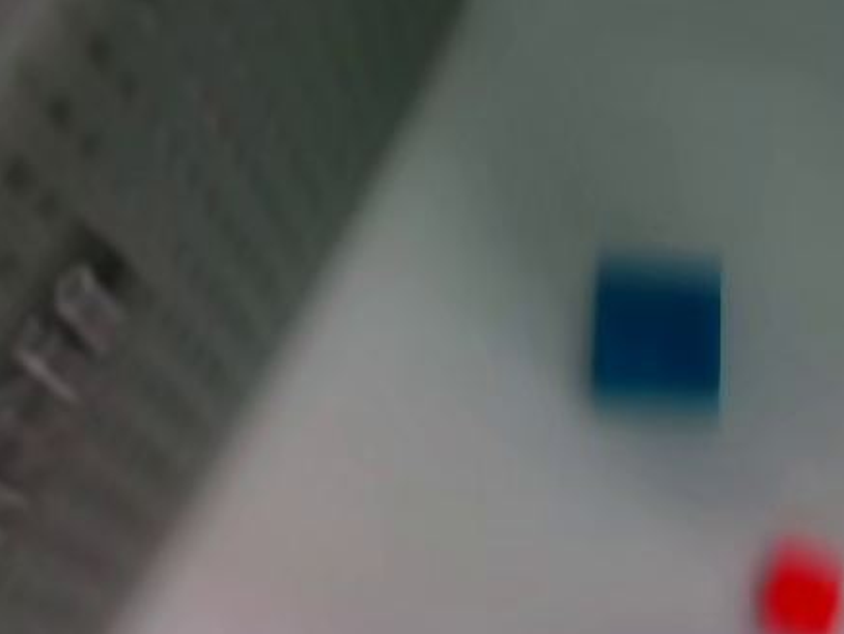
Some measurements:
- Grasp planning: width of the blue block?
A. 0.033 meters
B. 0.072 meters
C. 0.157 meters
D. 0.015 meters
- A
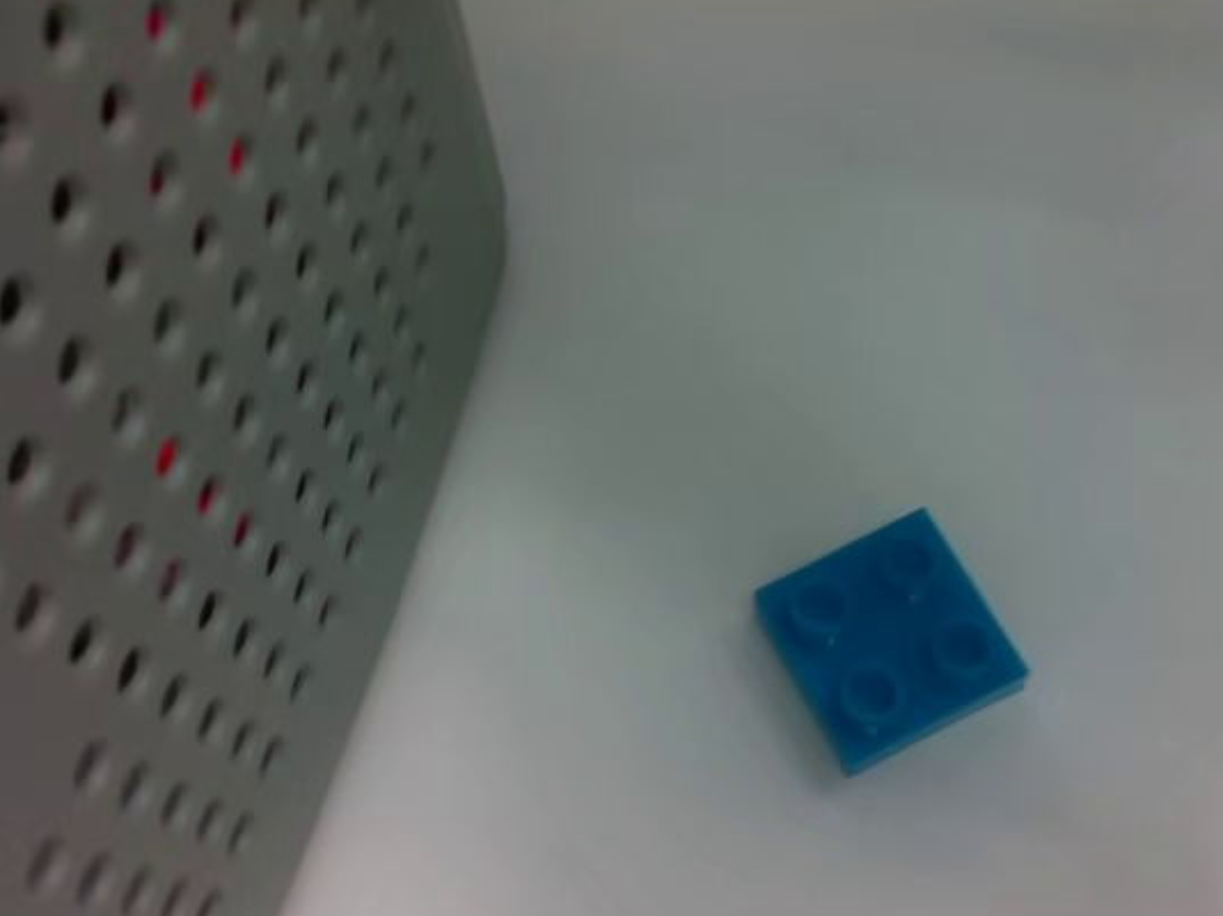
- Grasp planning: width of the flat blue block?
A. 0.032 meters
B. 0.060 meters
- A
